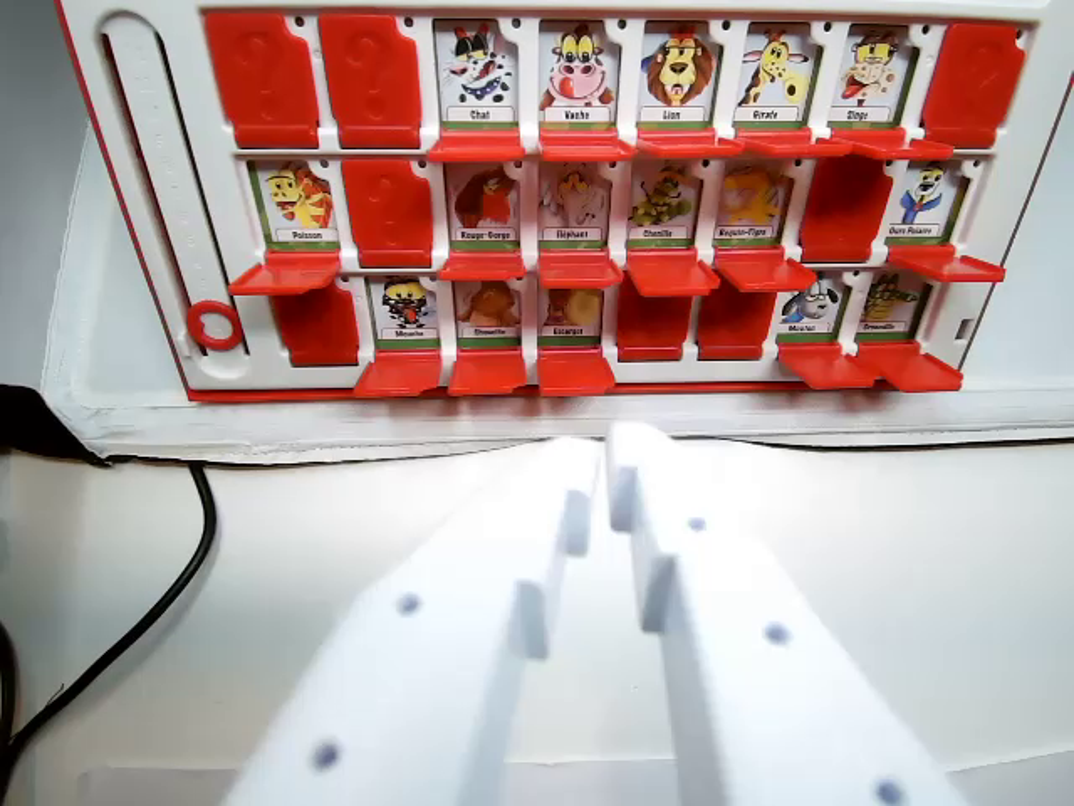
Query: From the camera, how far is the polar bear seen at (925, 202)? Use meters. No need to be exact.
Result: 0.21 m
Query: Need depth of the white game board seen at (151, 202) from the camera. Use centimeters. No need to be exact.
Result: 20 cm
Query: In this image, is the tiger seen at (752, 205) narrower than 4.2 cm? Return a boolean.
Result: True
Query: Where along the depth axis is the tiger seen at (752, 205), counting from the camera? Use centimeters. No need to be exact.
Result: 21 cm
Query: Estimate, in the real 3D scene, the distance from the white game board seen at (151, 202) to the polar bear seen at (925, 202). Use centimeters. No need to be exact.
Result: 27 cm
